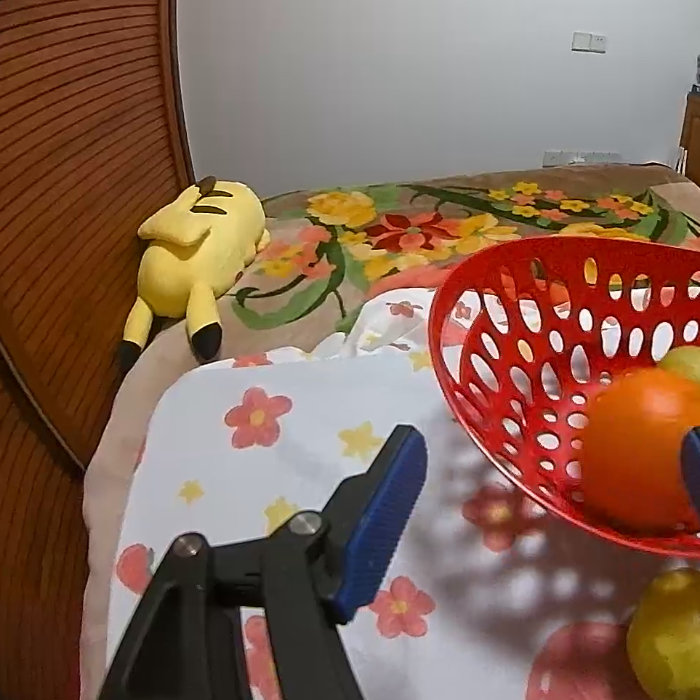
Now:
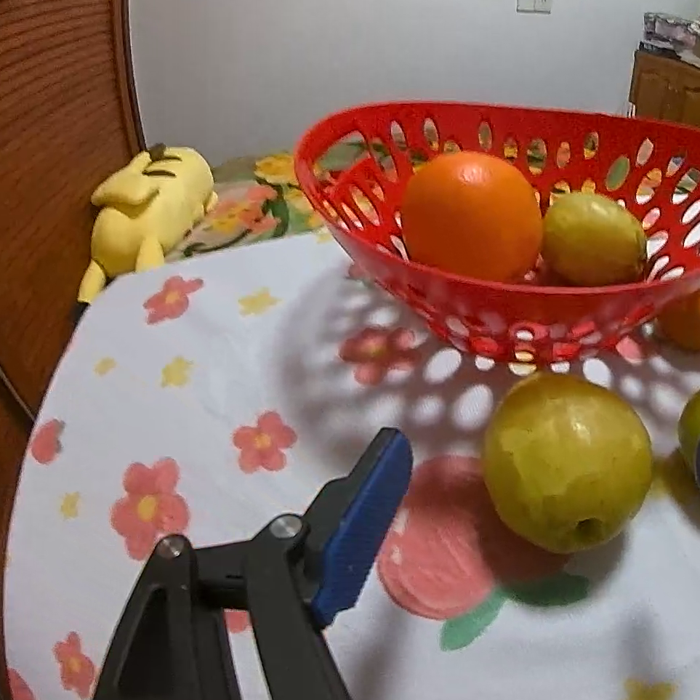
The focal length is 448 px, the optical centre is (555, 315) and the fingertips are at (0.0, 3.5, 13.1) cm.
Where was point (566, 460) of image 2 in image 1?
out of view
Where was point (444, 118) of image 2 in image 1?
[551, 255]
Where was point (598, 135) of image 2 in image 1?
out of view
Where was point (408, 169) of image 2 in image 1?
[518, 317]
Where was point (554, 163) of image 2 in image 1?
[658, 300]
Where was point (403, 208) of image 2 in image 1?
[517, 366]
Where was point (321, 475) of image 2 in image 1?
[465, 645]
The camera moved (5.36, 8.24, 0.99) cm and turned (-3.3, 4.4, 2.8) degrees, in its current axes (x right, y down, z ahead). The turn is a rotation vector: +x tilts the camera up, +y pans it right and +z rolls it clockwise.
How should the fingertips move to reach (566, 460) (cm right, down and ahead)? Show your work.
Match in image 1: out of view, so can't triangulate
Depth ≈ 13.3 cm
Right of the camera ≈ 0.3 cm
Down from the camera ≈ 4.5 cm
From the fingertips = (right, down, depth) - fingertips = (0.3, 4.5, 13.3) - (0.0, 3.5, 13.1) = (0.3, 1.0, 0.2) cm
Would the fingertips close on that exact spot? maybe
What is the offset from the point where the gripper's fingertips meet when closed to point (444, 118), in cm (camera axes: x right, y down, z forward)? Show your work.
Match in image 1: (551, 255)
Lens distortion: too large to triangulate
Depth ≈ 29.3 cm
Right of the camera ≈ -8.0 cm
Down from the camera ≈ -14.2 cm
From the fingertips = (right, down, depth) - fingertips = (-8.0, -14.2, 29.3) - (0.0, 3.5, 13.1) = (-8.0, -17.7, 16.2) cm
Would the fingertips close on that exact spot? no
